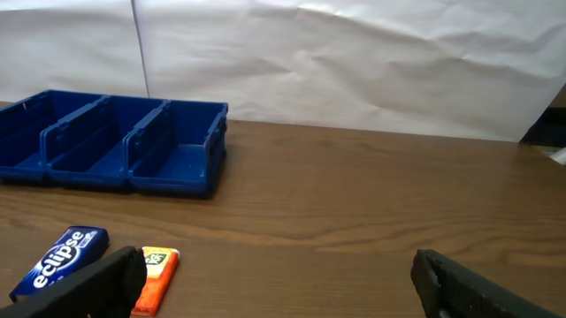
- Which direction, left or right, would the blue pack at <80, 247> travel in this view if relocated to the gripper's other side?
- Right
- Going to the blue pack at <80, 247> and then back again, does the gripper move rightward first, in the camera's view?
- No
